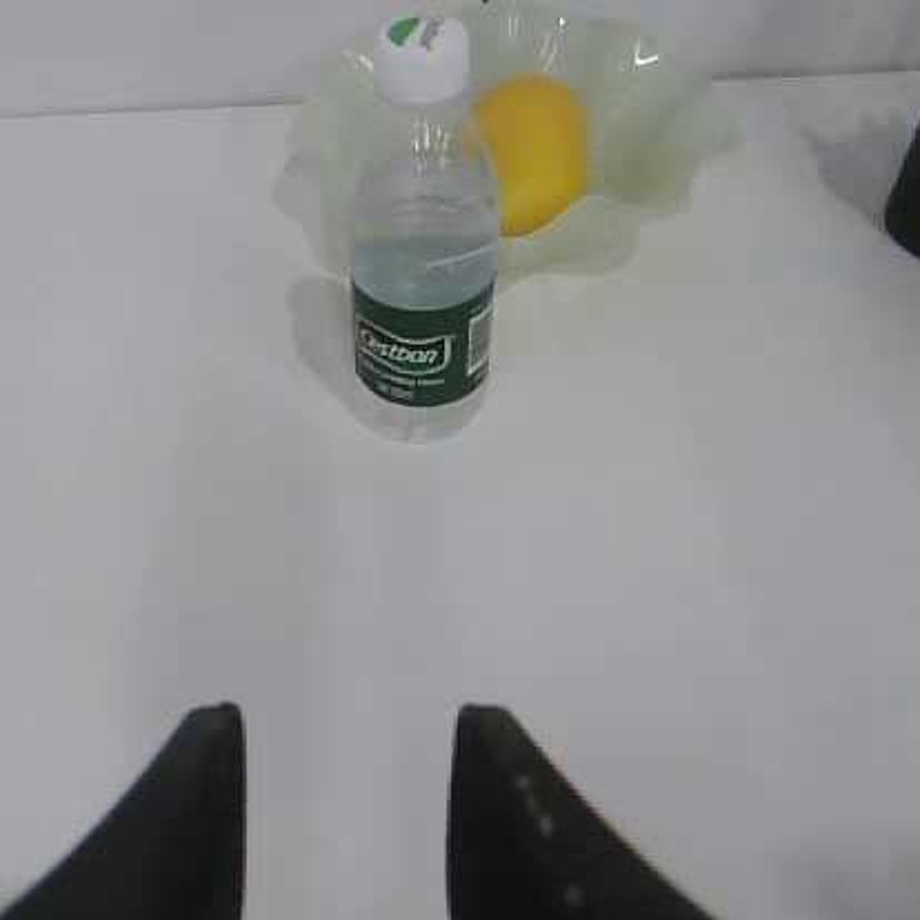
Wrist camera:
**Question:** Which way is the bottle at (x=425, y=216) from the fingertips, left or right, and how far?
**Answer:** 3.4 centimeters to the right

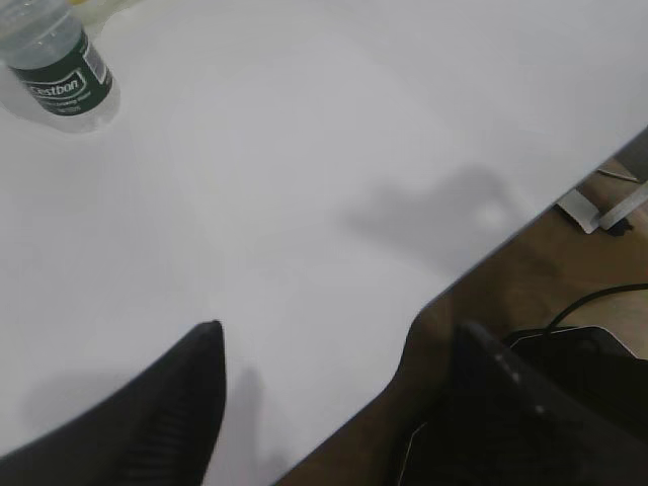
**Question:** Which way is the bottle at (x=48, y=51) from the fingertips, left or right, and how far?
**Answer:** 19.0 centimeters to the left

